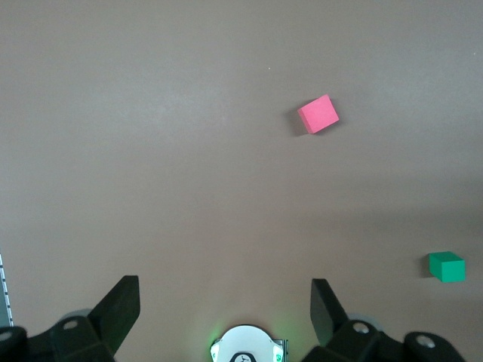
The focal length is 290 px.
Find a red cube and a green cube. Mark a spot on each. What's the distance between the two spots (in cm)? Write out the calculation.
Red cube: at (318, 114), depth ≈ 60.0 cm
Green cube: at (447, 265), depth ≈ 64.5 cm
Difference across the image ≈ 44.3 cm
Depth difference = 64.5 − 60.0 = 4.5 cm
Straight-line distance = √(difference across the image² + depth difference²) = √(44.3² + 4.5²) = 44.5 cm
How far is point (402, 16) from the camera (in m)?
0.61
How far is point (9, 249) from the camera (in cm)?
76.6
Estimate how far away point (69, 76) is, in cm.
68.1
